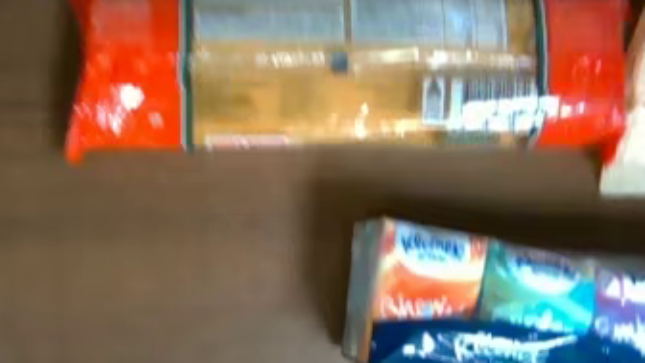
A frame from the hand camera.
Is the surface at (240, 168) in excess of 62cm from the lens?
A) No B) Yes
A)
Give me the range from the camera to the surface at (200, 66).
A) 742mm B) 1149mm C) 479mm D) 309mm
D)
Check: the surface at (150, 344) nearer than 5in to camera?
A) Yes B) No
B)
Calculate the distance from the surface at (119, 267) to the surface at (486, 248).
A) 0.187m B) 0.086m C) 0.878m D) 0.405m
A)
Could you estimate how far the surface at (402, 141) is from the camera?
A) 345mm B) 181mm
A)
